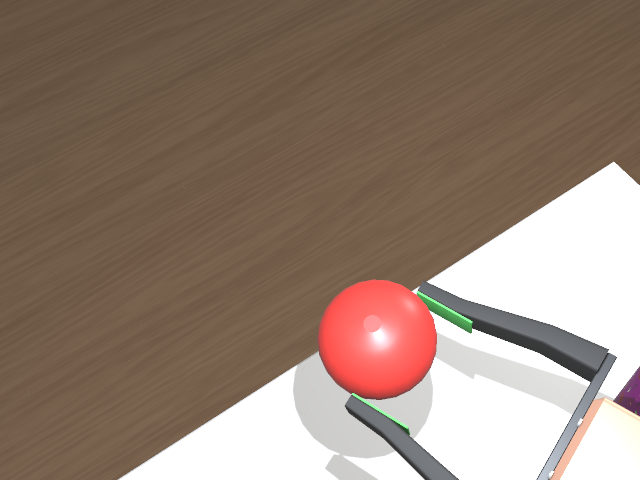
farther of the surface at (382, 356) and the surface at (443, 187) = The surface at (443, 187).
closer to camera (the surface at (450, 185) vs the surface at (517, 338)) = The surface at (517, 338).
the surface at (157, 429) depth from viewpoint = 162 cm.
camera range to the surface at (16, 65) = 207 cm.
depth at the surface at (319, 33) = 213 cm.
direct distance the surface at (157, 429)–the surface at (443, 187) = 76 cm.
